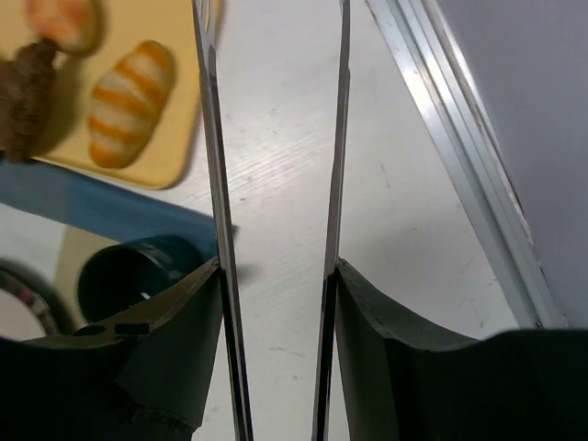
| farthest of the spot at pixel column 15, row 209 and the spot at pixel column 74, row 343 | the spot at pixel column 15, row 209 |
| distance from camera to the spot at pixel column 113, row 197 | 14.8 in |
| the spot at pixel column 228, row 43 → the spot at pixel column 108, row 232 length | 9.1 in |
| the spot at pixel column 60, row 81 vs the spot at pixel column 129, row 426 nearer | the spot at pixel column 129, row 426 |
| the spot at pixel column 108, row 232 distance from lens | 15.0 in |
